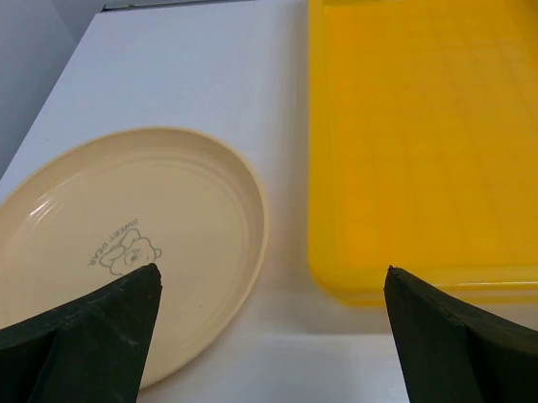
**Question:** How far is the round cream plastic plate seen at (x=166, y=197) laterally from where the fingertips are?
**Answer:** left: 9.1 cm

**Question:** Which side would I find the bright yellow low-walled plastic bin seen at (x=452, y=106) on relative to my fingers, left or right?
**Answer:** right

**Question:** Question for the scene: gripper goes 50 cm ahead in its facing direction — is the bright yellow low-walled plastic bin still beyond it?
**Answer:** nope

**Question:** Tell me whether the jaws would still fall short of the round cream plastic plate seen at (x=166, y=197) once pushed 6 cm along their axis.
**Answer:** yep

